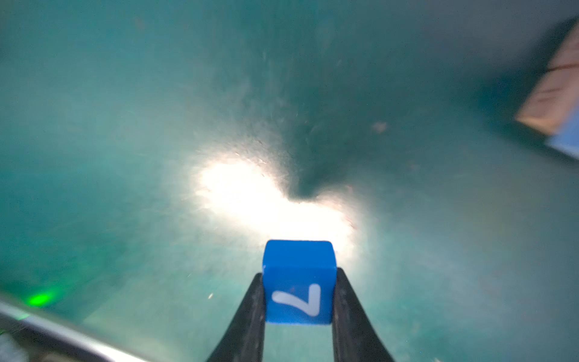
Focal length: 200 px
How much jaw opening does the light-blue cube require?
30 millimeters
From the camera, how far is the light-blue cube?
82 millimeters
